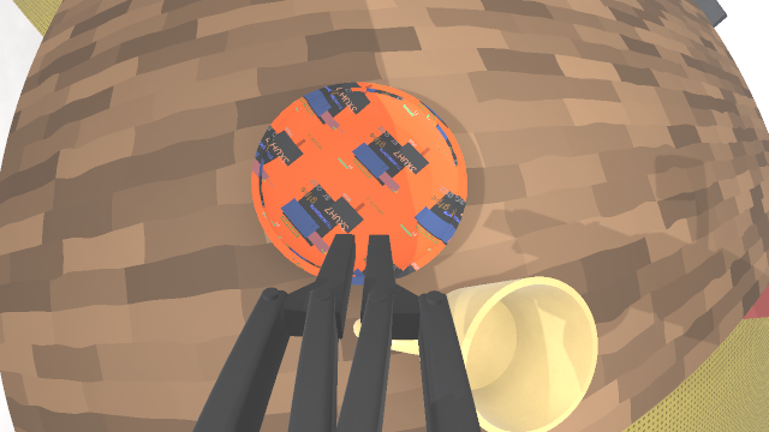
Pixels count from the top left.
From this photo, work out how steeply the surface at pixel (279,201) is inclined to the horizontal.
22°

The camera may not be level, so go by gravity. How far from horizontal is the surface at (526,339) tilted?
89°

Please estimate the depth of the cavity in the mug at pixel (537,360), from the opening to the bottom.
7cm

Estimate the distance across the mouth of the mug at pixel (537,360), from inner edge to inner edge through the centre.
7cm

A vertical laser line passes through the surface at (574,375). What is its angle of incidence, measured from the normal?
90°

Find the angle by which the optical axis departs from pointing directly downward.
16°

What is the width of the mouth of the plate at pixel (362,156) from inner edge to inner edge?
12cm

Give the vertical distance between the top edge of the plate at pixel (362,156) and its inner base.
1cm

